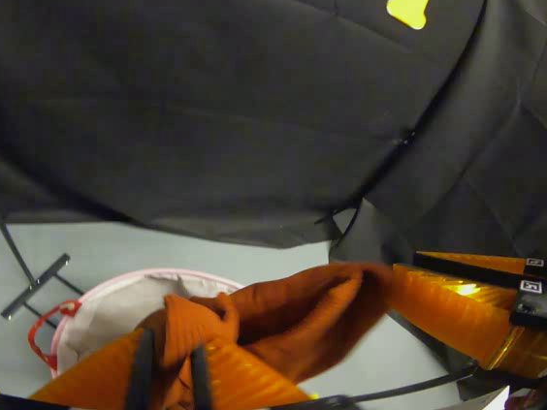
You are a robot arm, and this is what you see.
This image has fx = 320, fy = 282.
Give me the range from the camera to the spot at pixel (419, 104). Tell me briefly.
The depth is 88.3 cm.

Which is closer: the spot at pixel (171, 260), the spot at pixel (273, 39)? Tell me briefly.
the spot at pixel (273, 39)

How far back from the lens is the spot at pixel (220, 150)? Tell me briefly.
Roughly 77.6 cm from the viewpoint.

